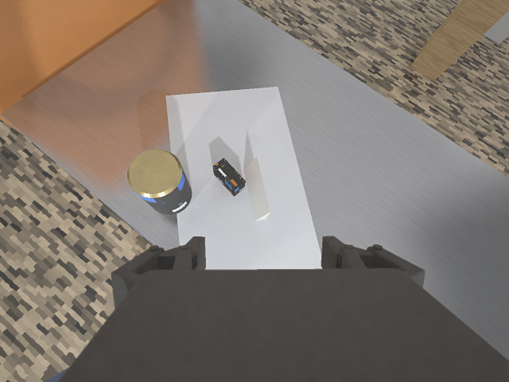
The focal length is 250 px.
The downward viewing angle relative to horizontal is 70 deg.
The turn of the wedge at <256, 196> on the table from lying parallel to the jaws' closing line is 78 deg.
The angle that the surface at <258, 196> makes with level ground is 69 deg.
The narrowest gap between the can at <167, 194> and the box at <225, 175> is 4.8 cm.
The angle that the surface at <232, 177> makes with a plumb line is 90 deg.
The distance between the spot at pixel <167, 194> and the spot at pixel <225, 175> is 11.6 cm.
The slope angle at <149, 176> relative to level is 0 deg.
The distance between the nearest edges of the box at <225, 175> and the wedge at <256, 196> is 0.6 cm.
